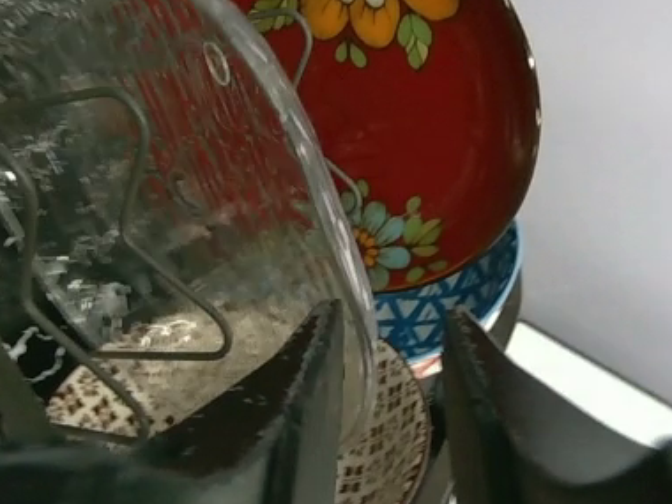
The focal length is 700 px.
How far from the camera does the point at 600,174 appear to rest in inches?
23.64

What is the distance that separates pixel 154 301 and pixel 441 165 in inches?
4.90

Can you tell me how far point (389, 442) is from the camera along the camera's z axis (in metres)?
0.220

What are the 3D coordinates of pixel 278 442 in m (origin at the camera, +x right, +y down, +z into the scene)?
(-0.006, 0.021, 0.078)

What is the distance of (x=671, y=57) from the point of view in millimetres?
514

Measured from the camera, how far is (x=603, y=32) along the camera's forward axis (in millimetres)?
527

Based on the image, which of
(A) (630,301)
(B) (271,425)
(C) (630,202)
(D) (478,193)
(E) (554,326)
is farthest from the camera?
(E) (554,326)

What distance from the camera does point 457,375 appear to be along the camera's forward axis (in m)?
0.110

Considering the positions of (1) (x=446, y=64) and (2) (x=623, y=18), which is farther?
(2) (x=623, y=18)

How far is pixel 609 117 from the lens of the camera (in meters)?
0.566

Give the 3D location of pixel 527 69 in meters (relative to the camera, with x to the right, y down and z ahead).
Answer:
(0.063, -0.060, 0.220)

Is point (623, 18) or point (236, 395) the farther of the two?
point (623, 18)

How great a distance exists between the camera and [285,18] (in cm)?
25.3

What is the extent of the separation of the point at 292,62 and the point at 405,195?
0.066 metres

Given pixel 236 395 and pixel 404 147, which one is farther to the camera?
pixel 404 147

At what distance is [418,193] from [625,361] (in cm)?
54.3

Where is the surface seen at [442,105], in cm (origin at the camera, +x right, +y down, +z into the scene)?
(3.9, -5.3, 24.8)

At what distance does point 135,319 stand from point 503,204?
0.494 ft

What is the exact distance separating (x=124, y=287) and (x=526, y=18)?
1.356 feet

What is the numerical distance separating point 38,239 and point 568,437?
0.722 ft

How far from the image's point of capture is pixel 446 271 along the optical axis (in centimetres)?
26.4

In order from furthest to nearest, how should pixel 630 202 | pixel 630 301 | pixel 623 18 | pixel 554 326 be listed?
pixel 554 326, pixel 630 301, pixel 630 202, pixel 623 18

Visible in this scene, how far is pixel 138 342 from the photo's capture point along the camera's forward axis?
27.5cm
